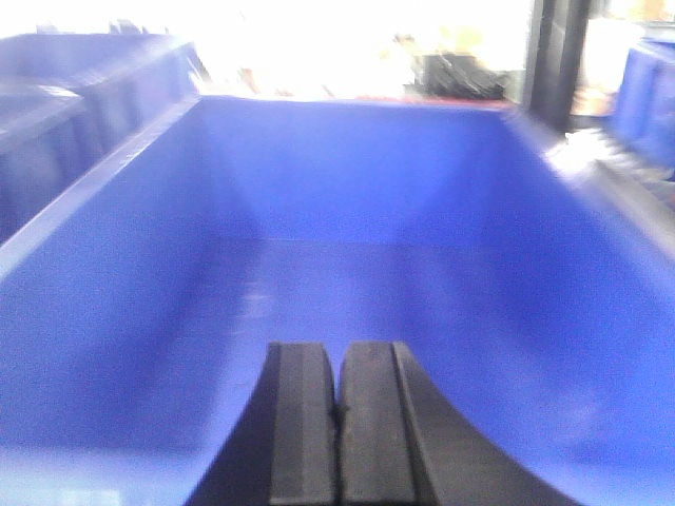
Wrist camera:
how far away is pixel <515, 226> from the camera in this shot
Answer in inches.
~19.2 inches.
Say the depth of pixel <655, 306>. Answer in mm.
~271 millimetres.
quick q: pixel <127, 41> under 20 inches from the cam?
No.
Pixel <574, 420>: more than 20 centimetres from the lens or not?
Yes.
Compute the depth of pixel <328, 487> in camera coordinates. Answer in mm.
~72 millimetres.
